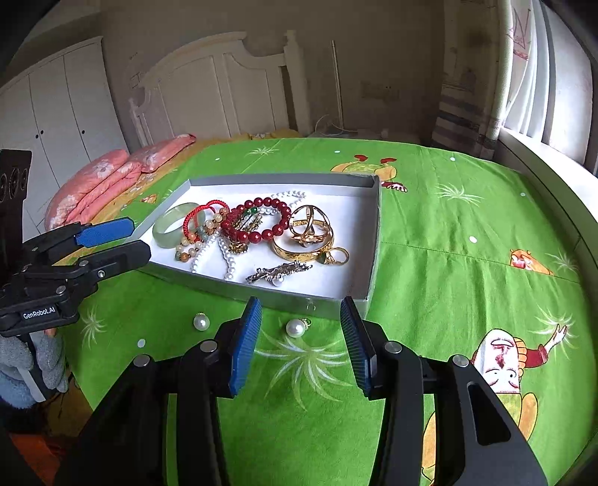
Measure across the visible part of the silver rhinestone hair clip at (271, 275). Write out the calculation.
Actual size ≈ 5.8 cm
Endpoints: (246, 281), (311, 268)
Size in the image = √((311 - 246)² + (281 - 268)²) = 66 px
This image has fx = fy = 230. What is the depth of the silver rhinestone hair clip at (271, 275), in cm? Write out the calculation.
Depth = focal length · actual size / size in the image = 230 · 5.8 / 66 = 20.2 cm
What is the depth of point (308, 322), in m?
0.17
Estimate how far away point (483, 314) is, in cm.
13.7
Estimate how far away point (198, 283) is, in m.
0.19
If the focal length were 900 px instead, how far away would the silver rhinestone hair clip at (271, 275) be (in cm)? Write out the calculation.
Depth = focal length · actual size / size in the image = 900 · 5.8 / 66 = 79.1 cm
